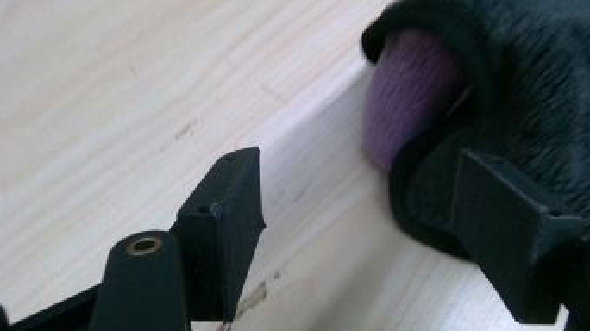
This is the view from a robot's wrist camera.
The real-world width of the purple underside at [418, 87] is close to 3 centimetres.
Measured end to end, the purple underside at [418, 87] is approximately 5 centimetres.
The photo places the purple underside at [418, 87] at a depth of 15 centimetres.
